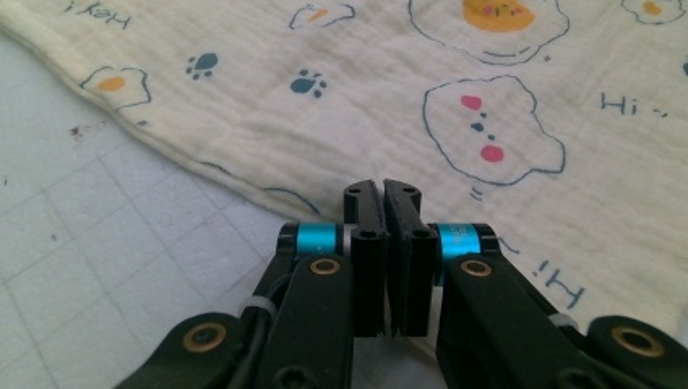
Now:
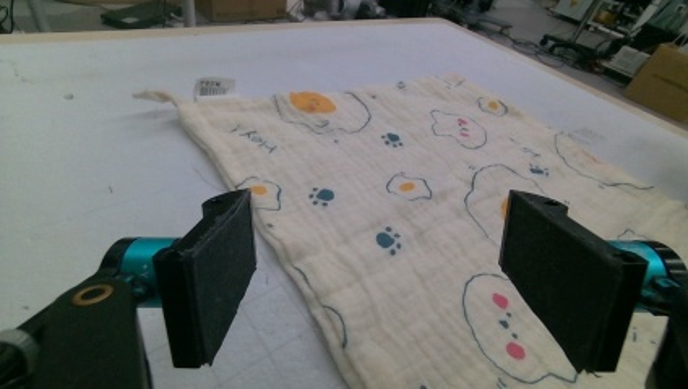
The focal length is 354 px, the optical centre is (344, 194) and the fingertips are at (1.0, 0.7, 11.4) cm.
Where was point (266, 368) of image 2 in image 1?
[164, 265]
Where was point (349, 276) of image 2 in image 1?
[273, 139]
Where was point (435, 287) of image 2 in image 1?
[385, 111]
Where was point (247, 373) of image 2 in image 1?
[141, 275]
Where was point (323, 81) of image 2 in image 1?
out of view
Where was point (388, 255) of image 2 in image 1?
[313, 98]
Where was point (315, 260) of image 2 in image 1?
[222, 142]
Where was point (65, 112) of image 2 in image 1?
out of view
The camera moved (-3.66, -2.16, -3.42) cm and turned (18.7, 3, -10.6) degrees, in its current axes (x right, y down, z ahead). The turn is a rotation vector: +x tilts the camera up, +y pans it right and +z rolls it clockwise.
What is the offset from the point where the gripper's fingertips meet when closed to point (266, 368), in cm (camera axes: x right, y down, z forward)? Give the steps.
In image 1: (164, 265)
Lens distortion: small
With the camera's turn undone = (164, 265) rotated by (-18.7, -3, 10.6) degrees = (94, 358)
Disparity in x = 94 - 266 = -172 px
Pixels from centre = 94 - 344 = -250 px
Depth = (focal length × move right - pixels from centre × move ahead) / disparity = (354 × (-3.66) - (-250) × (-3.42)) / (-172) = (-1295.64 - 855) / (-172) = -2150.64 / (-172) = 12.5 cm
Right of the camera = (x - centre x) × depth / focal length = (266 - 344) × 12.5 / 354 = -2.8 cm
Down from the camera = (y - centre y) × depth / focal length = (368 - 194) × 12.5 / 354 = 6.1 cm
From the fingertips = (right, down, depth) - fingertips = (-2.8, 6.1, 12.5) - (1.0, 0.7, 11.4) = (-3.8, 5.4, 1.1) cm
Is that point where the fingertips would close? no
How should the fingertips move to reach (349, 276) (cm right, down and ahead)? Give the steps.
In image 1: (273, 139)
Lens distortion: small
With the camera's turn undone = (273, 139) rotated by (-18.7, -3, 10.6) degrees = (254, 241)
Disparity in x = 254 - 349 = -95 px
Pixels from centre = 254 - 344 = -90 px
Depth = (focal length × move right - pixels from centre × move ahead) / disparity = (354 × (-3.66) - (-90) × (-3.42)) / (-95) = (-1295.64 - 307.8) / (-95) = -1603.44 / (-95) = 16.9 cm
Right of the camera = (x - centre x) × depth / focal length = (349 - 344) × 16.9 / 354 = 0.2 cm
Down from the camera = (y - centre y) × depth / focal length = (276 - 194) × 16.9 / 354 = 3.9 cm
From the fingertips = (right, down, depth) - fingertips = (0.2, 3.9, 16.9) - (1.0, 0.7, 11.4) = (-0.8, 3.2, 5.5) cm
Is that point where the fingertips would close? no
